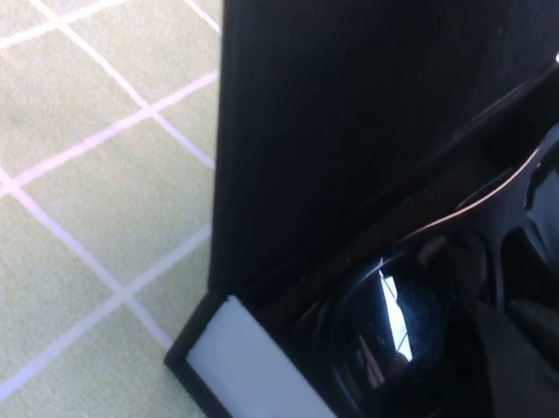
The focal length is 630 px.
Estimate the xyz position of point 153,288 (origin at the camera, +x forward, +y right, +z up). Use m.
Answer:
(0.150, -0.030, -0.019)

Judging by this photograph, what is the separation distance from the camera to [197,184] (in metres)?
0.17

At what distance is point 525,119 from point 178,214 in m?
0.12

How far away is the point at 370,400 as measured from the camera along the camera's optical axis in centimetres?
12.1

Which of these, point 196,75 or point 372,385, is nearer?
point 372,385

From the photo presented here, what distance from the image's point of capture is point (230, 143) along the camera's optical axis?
8.7cm

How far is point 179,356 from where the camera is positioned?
0.14 m

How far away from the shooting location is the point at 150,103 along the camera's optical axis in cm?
18.4

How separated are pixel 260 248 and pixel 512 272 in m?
0.07

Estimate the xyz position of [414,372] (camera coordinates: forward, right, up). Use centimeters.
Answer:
(12.4, 2.6, -3.2)

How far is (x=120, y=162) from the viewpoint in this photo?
0.17 m

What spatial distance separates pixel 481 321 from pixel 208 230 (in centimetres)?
8.7

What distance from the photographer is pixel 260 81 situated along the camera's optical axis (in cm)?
8.2

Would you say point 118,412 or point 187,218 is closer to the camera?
point 118,412

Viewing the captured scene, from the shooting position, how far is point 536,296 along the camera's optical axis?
5.73 inches

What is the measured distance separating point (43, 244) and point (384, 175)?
0.08 metres

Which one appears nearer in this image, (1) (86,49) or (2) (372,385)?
(2) (372,385)
